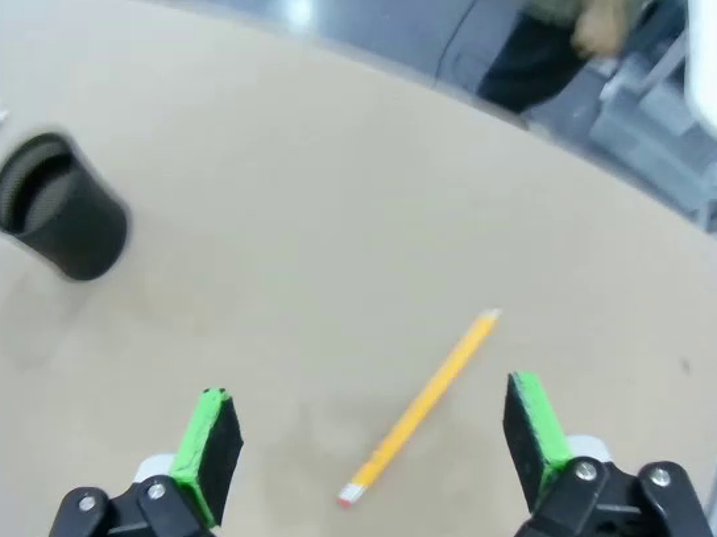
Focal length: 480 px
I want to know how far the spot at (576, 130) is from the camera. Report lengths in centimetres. The camera is 151.5 centimetres from the spot at (576, 130).
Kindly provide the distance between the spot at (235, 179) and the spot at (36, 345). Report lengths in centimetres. I'd say 21.9 centimetres.
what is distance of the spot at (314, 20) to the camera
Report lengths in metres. It's roughly 1.606 metres from the lens.
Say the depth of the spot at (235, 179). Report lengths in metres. Around 0.378 metres.
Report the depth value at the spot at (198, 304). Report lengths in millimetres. Looks like 344 millimetres.
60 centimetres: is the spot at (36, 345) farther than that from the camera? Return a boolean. false
